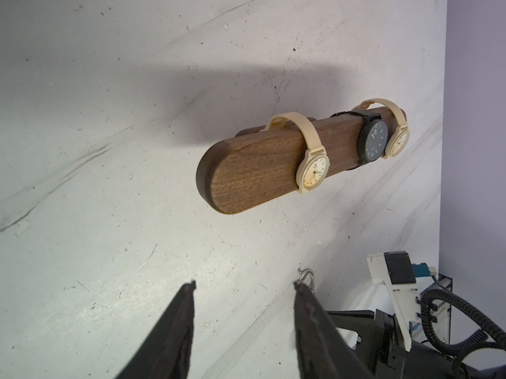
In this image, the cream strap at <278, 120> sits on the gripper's right.
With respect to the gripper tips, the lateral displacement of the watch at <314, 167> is 54 mm right.
